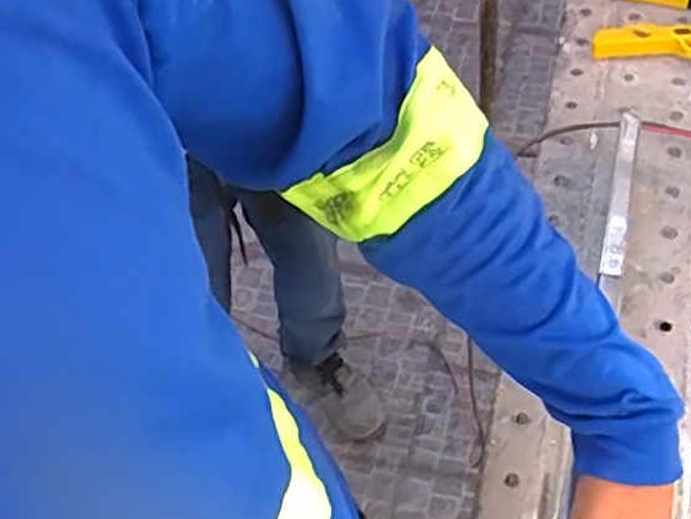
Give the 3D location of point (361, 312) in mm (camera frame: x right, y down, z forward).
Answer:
(43, 121, 1733)

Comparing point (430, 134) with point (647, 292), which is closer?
point (430, 134)

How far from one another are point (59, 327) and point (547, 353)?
250 millimetres

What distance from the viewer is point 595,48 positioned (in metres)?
0.78

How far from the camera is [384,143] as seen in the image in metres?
0.37

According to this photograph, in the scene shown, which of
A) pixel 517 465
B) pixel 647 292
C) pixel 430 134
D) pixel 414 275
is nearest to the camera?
pixel 430 134

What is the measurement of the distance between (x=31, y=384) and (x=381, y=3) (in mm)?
231

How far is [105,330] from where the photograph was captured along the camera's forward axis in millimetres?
228

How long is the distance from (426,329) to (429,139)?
4.365ft

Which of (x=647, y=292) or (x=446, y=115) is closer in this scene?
(x=446, y=115)

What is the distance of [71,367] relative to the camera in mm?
220

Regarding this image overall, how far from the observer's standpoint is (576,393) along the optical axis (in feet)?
1.28

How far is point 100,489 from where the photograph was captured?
0.23 meters

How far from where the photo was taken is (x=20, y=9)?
0.21 m

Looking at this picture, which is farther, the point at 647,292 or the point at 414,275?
the point at 647,292

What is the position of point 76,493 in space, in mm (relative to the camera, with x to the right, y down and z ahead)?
(-74, 66, 222)

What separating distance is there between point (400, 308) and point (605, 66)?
1.00 m

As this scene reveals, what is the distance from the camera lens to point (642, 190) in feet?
2.20

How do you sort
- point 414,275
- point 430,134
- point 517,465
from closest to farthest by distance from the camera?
1. point 430,134
2. point 414,275
3. point 517,465

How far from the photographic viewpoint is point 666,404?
1.227 feet

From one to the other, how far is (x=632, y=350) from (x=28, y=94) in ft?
0.98

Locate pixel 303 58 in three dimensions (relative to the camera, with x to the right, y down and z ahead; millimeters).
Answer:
(-14, -79, 323)

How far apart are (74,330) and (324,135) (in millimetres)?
158
